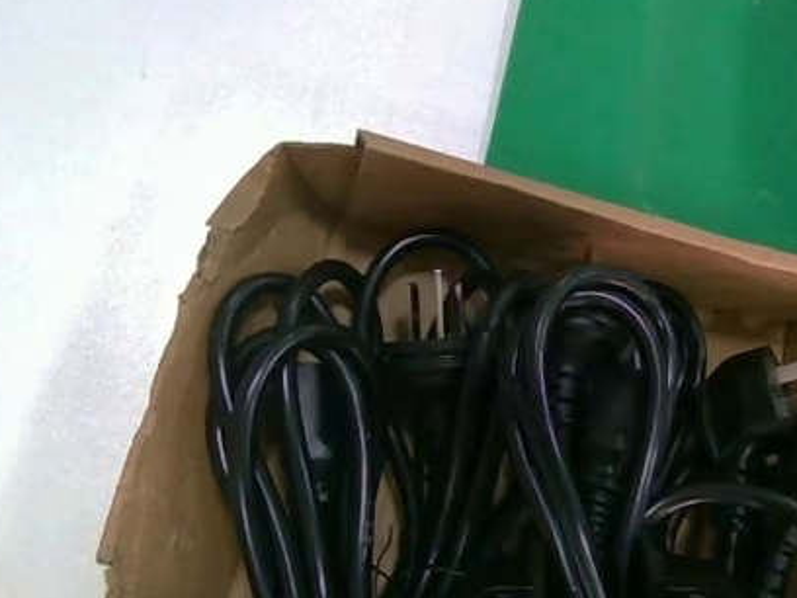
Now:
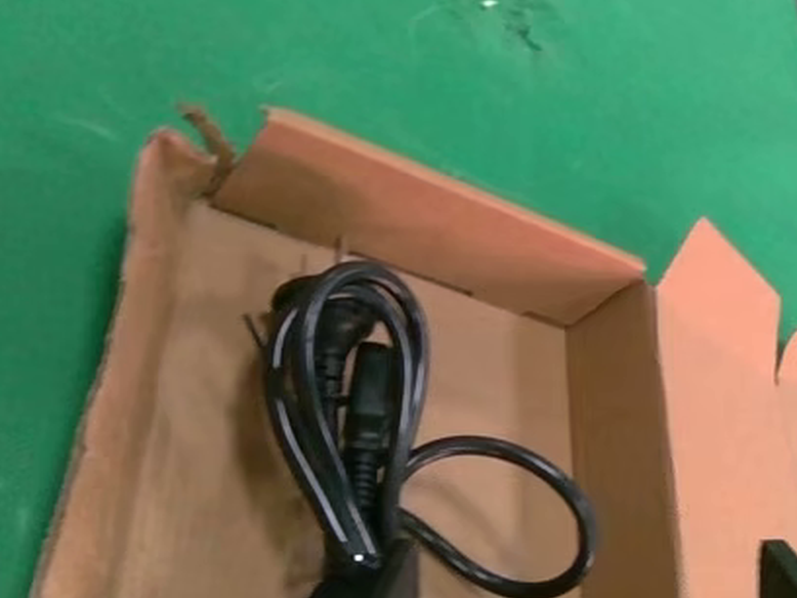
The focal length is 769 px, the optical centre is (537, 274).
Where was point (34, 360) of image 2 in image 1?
out of view
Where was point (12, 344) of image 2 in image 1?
out of view
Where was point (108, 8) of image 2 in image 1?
out of view
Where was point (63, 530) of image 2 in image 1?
out of view
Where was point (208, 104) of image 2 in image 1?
out of view
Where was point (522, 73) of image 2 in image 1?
out of view
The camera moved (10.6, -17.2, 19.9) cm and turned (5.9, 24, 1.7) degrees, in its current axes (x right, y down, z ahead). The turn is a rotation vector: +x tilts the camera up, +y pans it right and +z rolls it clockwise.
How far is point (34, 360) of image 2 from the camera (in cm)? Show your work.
Same point in image 1: out of view, so can't triangulate
Depth by eye ≈ 22.1 cm
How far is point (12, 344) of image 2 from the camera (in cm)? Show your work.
Same point in image 1: out of view, so can't triangulate
Depth by eye ≈ 21.8 cm
